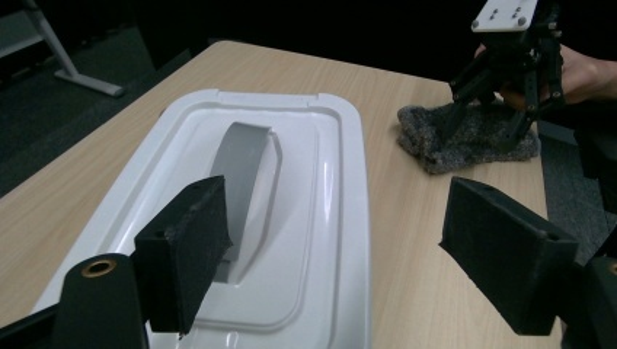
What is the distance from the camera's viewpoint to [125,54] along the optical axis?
204.2 cm

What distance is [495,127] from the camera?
1.310 ft

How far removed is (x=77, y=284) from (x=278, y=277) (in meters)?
0.119

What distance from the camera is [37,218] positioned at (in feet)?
1.165

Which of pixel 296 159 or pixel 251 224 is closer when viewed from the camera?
pixel 251 224

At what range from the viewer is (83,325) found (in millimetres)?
48

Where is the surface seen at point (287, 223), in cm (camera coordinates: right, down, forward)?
(-1.3, 2.9, 19.2)

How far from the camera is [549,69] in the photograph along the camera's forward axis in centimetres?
31.4

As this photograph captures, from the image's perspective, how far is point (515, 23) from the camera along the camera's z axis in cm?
29.7

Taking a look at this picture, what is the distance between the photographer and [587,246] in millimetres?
1064

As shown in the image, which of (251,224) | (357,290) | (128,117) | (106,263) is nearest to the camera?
(106,263)

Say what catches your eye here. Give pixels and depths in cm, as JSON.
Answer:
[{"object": "lid", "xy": [291, 181], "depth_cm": 21.5}]

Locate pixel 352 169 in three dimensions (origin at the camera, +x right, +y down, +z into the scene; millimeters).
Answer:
(31, -4, 221)

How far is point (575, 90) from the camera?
34.5cm

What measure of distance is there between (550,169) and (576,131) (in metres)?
1.101

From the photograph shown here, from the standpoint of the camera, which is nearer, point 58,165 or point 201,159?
point 201,159

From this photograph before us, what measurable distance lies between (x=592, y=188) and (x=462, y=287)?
135.0 centimetres

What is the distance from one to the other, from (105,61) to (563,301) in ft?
8.062
